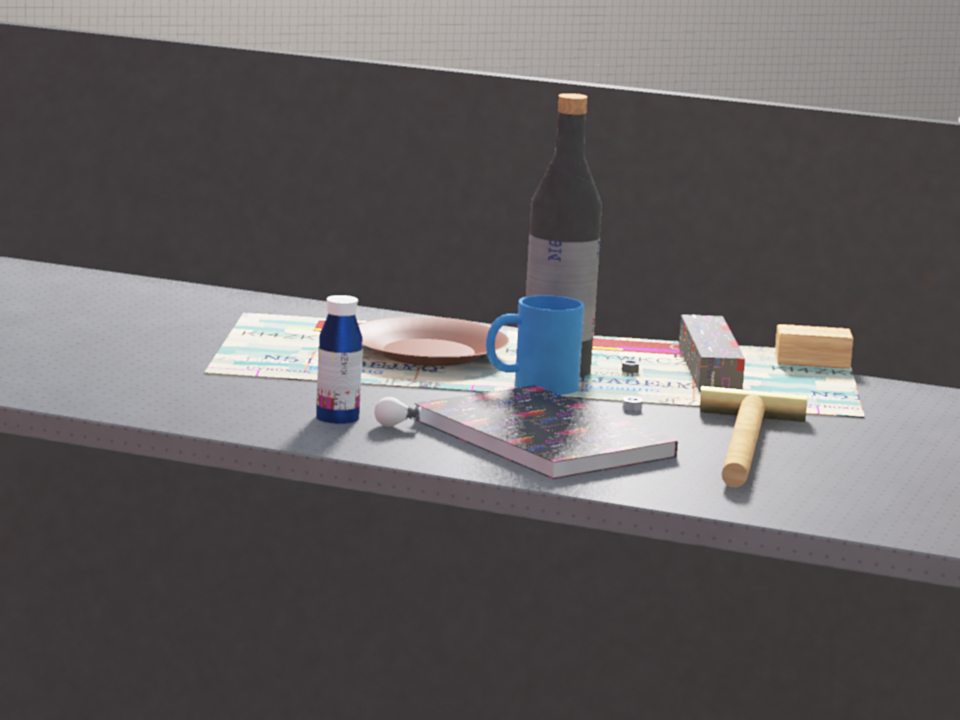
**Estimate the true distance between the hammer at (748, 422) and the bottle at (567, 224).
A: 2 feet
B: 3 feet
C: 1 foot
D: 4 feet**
C

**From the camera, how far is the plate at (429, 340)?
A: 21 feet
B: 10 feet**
B

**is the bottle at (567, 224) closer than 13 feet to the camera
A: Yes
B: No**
A

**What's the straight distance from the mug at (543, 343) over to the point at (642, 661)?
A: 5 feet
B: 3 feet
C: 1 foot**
B

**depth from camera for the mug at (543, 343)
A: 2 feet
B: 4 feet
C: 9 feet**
C

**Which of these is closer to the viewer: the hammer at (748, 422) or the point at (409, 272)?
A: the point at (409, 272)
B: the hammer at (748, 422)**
B

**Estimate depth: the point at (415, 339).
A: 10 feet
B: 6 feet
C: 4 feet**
A

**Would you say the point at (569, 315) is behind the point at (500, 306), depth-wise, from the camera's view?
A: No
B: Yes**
A

